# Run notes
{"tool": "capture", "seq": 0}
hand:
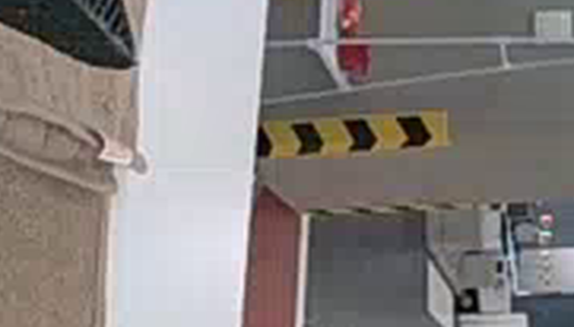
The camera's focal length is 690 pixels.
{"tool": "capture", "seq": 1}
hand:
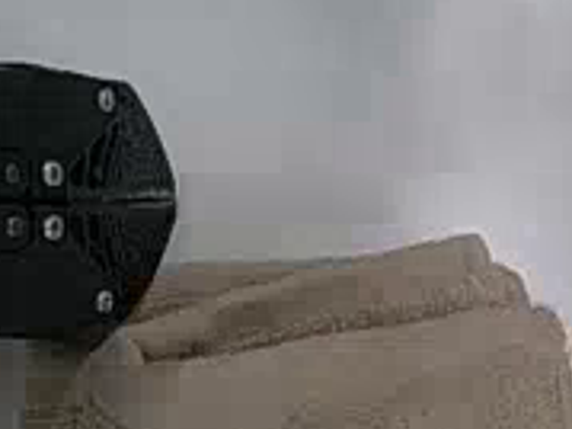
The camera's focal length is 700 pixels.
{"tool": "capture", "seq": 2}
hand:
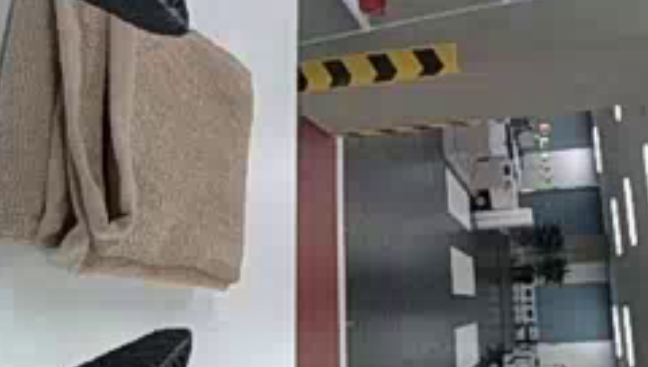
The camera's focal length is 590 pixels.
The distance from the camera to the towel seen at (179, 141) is 41.5 centimeters.
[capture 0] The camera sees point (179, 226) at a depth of 55.7 centimeters.
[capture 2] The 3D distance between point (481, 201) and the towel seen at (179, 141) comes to 885.9 centimeters.
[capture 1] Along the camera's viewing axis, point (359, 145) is 28.4 centimeters out.
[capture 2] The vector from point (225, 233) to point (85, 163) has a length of 13.7 centimeters.
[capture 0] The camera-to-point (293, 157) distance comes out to 251.2 centimeters.
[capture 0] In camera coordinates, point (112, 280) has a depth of 47.1 centimeters.
